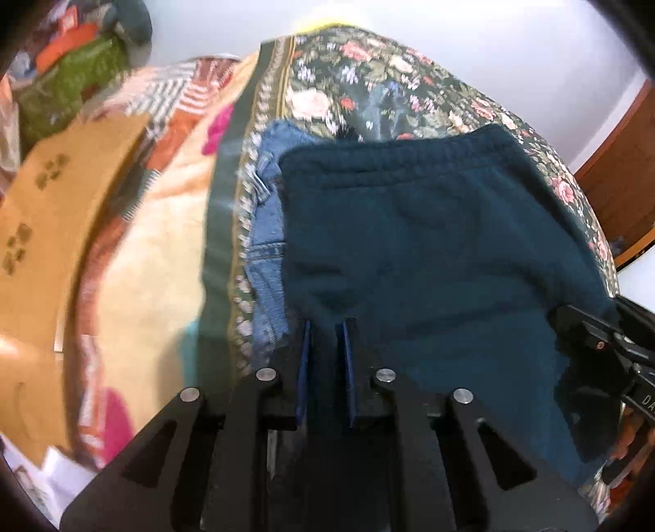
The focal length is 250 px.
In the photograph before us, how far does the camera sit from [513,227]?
0.137 metres

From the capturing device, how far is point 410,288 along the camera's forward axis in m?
0.137

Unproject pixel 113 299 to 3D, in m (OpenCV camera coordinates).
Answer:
(-0.158, 0.025, 0.134)

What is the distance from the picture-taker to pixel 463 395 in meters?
0.065

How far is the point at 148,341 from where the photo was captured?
0.128 metres

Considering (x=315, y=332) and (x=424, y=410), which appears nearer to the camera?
(x=424, y=410)

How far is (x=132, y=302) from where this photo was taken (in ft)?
0.453

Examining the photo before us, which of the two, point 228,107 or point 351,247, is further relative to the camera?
point 228,107

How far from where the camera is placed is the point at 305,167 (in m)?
0.157

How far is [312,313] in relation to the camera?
0.425 ft

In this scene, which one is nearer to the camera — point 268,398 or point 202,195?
point 268,398

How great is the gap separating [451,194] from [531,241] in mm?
69

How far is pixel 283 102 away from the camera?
0.782ft

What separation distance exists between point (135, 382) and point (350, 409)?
135 millimetres

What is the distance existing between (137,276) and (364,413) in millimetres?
181

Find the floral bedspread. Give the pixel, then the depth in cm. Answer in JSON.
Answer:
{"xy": [392, 85], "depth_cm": 26.8}

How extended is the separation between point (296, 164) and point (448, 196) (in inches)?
4.13

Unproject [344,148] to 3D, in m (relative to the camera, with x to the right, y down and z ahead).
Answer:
(0.011, -0.077, 0.155)
